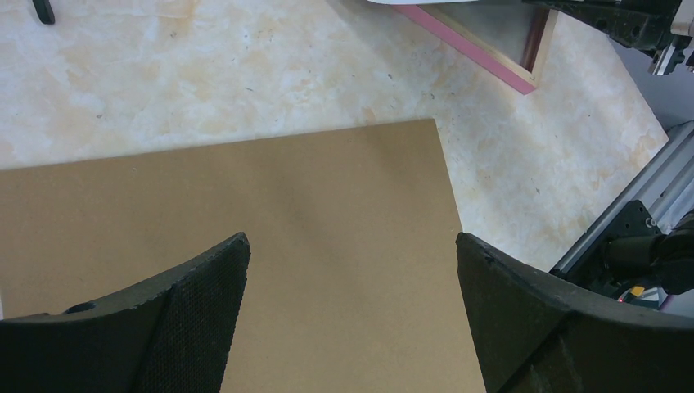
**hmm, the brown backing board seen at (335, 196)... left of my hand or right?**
left

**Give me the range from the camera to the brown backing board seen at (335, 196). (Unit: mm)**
355 mm

